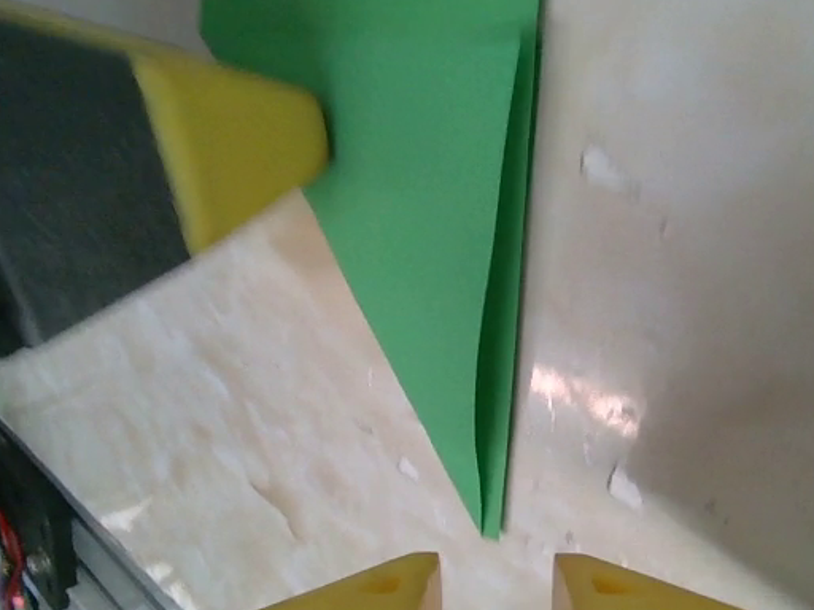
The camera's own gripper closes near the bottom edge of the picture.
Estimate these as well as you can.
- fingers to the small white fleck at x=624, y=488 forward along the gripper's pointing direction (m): 0.020
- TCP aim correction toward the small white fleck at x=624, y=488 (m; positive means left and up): [-0.022, +0.002]
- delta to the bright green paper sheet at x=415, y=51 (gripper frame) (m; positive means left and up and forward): [+0.015, +0.072, +0.063]
